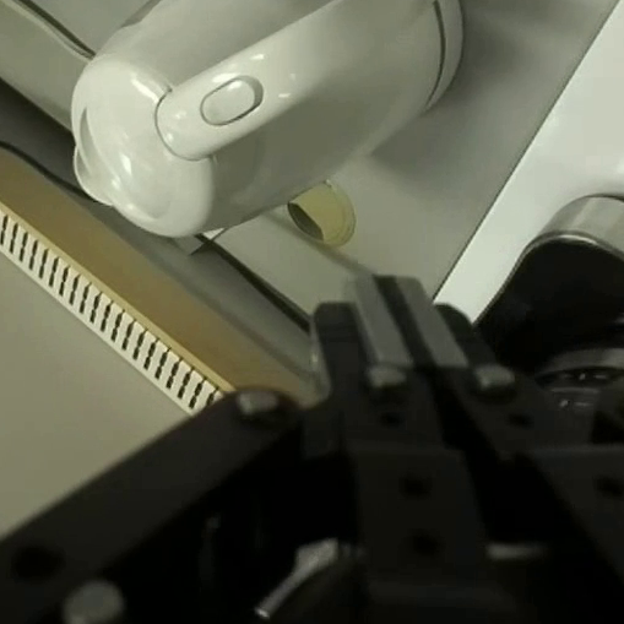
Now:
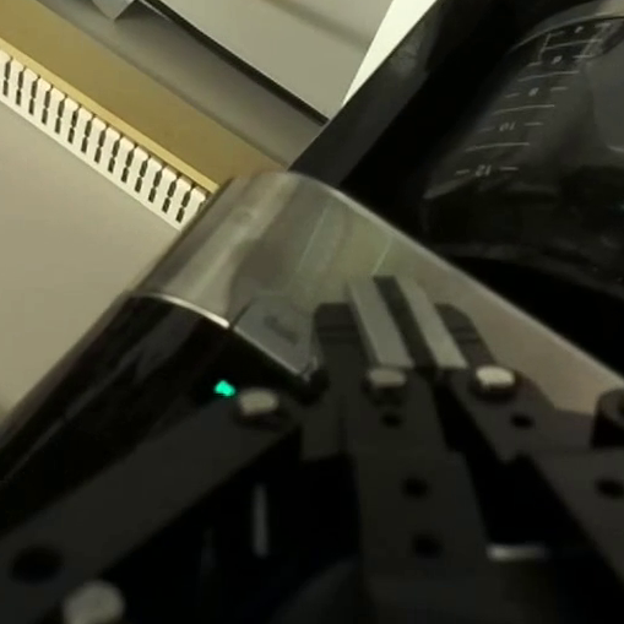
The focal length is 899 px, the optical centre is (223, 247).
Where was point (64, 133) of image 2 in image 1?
[142, 360]
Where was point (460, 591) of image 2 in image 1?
on the gripper
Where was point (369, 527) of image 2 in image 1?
on the gripper
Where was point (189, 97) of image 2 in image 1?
[254, 334]
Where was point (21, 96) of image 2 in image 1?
[107, 325]
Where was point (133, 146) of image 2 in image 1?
[203, 380]
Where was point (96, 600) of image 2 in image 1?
on the gripper
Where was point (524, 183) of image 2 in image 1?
hidden
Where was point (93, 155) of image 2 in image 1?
[166, 382]
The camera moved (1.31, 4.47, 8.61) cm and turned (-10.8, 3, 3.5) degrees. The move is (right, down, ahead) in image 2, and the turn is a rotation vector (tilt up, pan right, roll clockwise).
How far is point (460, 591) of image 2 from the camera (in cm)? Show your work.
In image 1: it moves with the camera, so can't triangulate
Depth ≈ 8.1 cm
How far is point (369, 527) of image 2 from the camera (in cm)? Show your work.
In image 1: it moves with the camera, so can't triangulate
Depth ≈ 9.2 cm
